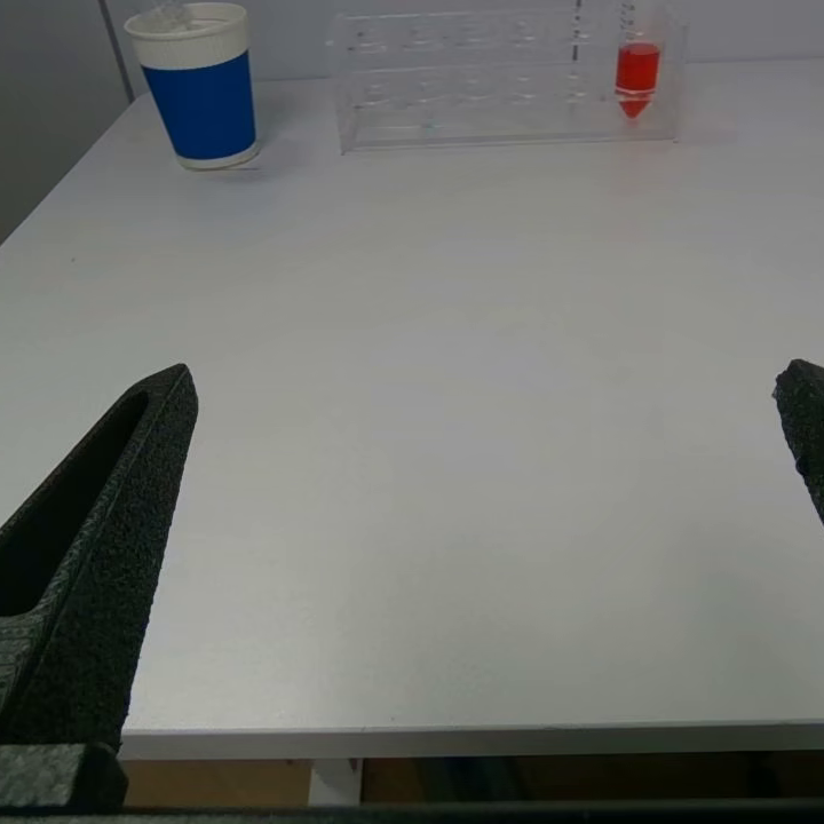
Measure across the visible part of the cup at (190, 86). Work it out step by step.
Real span ≈ 6.4 cm
Opposite edges: (151, 90), (249, 81)
Apparent span = sqrt((249 - 151)^2 + (90 - 81)^2) = 98 px
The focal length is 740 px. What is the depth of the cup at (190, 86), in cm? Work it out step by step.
Distance from the camera = focal length * real span / apparent span = 740 * 6.4 / 98 = 48.3 cm
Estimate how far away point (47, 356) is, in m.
0.360
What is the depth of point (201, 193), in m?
0.495
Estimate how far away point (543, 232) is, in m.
0.430
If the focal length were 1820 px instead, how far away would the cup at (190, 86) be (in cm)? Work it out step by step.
Distance from the camera = focal length * real span / apparent span = 1820 * 6.4 / 98 = 118.9 cm
